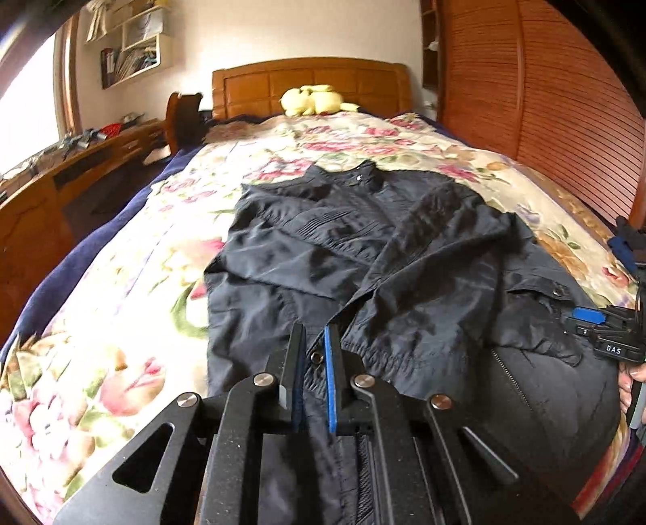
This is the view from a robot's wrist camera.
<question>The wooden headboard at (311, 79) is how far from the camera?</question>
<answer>1343 mm</answer>
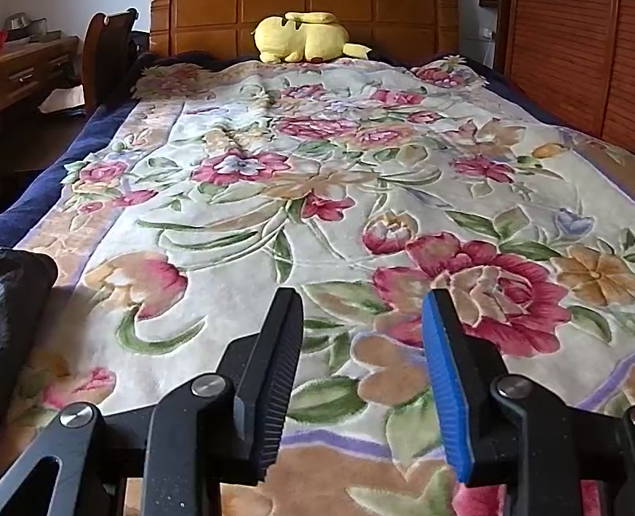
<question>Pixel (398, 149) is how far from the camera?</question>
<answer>984 mm</answer>
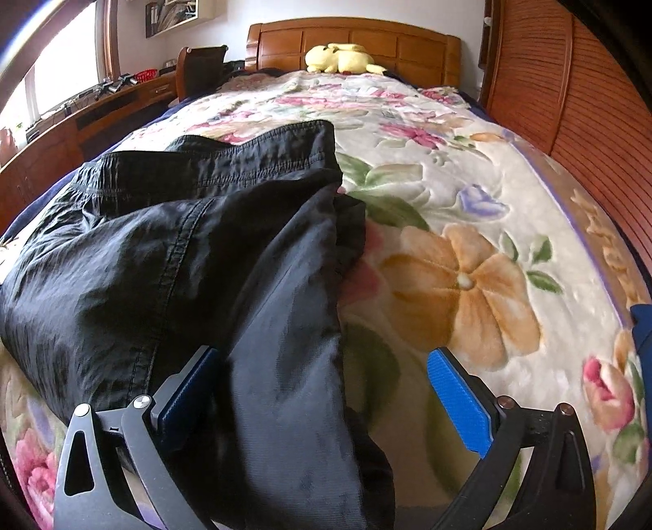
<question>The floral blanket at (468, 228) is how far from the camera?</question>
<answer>263 mm</answer>
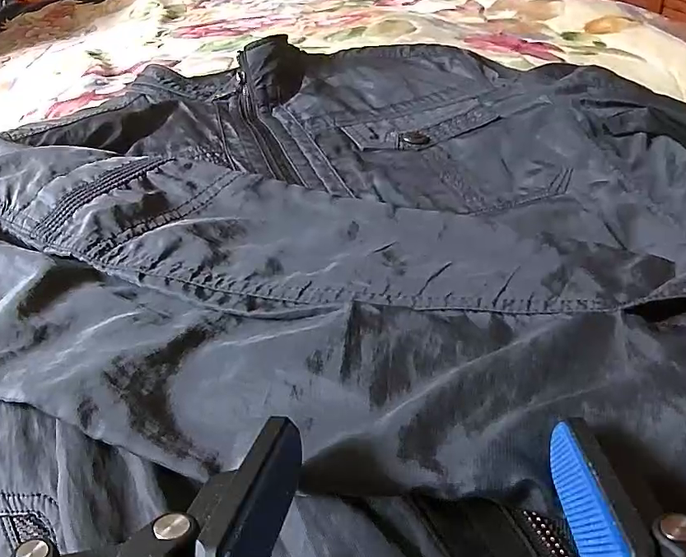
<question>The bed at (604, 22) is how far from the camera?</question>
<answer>611 mm</answer>
